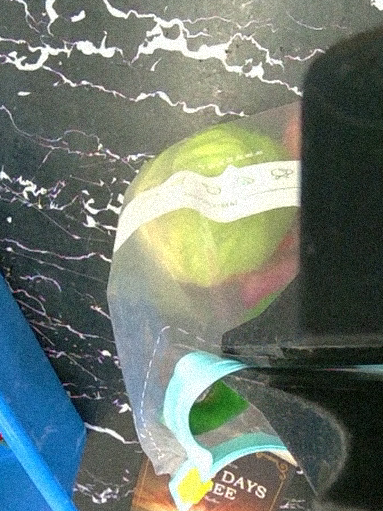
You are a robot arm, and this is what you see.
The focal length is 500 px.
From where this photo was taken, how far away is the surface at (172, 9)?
about 36.7 centimeters
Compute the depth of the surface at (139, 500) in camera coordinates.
about 50.0 centimeters
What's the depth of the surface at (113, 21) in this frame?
about 37.5 centimeters
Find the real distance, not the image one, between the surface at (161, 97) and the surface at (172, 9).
about 5.5 centimeters
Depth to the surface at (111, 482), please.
about 50.5 centimeters
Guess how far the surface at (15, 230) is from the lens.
about 43.4 centimeters
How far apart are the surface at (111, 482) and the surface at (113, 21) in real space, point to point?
about 42.9 centimeters
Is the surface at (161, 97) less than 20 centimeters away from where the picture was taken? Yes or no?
no
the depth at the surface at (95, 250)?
about 42.8 centimeters
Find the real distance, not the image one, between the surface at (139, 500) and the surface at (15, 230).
about 30.8 centimeters
